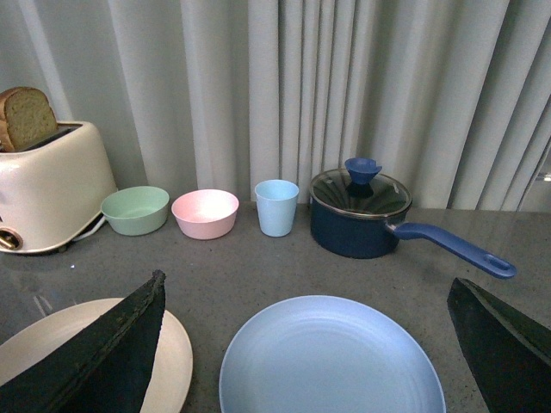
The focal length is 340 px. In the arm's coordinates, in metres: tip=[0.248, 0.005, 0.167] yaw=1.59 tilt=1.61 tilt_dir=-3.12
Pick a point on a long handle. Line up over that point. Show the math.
Long handle: pixel (452, 250)
Going straight down, the gripper lands: below the image
Offset right in the image ≈ 0.218 m
Offset up in the image ≈ 0.291 m
Image right, in the arm's axes = (cos(yaw), sin(yaw)) = (cos(1.59), sin(1.59)) = (-0.019, 1.000)
Image up, in the arm's axes = (-sin(yaw), cos(yaw)) = (-1.000, -0.019)
Move = offset right * image right + offset up * image up = 0.218 * (-0.019, 1.000) + 0.291 * (-1.000, -0.019) = (-0.295, 0.212) m
New position = tip + move = (0.248, 0.005) + (-0.295, 0.212) = (-0.047, 0.217) m
Distance to move = sqrt((-0.295)^2 + 0.212^2) = 0.363 m
Lined up before the move (within 0.02 m)? 0.363 >= 0.02, so no
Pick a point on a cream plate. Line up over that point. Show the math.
Cream plate: pixel (172, 365)
Going straight down, the gripper lands: below the image
Offset right in the image ≈ -0.122 m
Offset up in the image ≈ 0.162 m
Image right, in the arm's axes = (cos(yaw), sin(yaw)) = (cos(1.59), sin(1.59)) = (-0.019, 1.000)
Image up, in the arm's axes = (-sin(yaw), cos(yaw)) = (-1.000, -0.019)
Move = offset right * image right + offset up * image up = -0.122 * (-0.019, 1.000) + 0.162 * (-1.000, -0.019) = (-0.160, -0.125) m
New position = tip + move = (0.248, 0.005) + (-0.160, -0.125) = (0.088, -0.120) m
Distance to move = sqrt((-0.160)^2 + (-0.125)^2) = 0.203 m
Lined up before the move (within 0.02 m)? 0.203 >= 0.02, so no
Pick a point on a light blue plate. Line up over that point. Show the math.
Light blue plate: pixel (331, 362)
Going straight down, the gripper lands: below the image
Offset right in the image ≈ 0.050 m
Offset up in the image ≈ 0.182 m
Image right, in the arm's axes = (cos(yaw), sin(yaw)) = (cos(1.59), sin(1.59)) = (-0.019, 1.000)
Image up, in the arm's axes = (-sin(yaw), cos(yaw)) = (-1.000, -0.019)
Move = offset right * image right + offset up * image up = 0.050 * (-0.019, 1.000) + 0.182 * (-1.000, -0.019) = (-0.183, 0.047) m
New position = tip + move = (0.248, 0.005) + (-0.183, 0.047) = (0.065, 0.052) m
Distance to move = sqrt((-0.183)^2 + 0.047^2) = 0.189 m
Lined up before the move (within 0.02 m)? 0.189 >= 0.02, so no
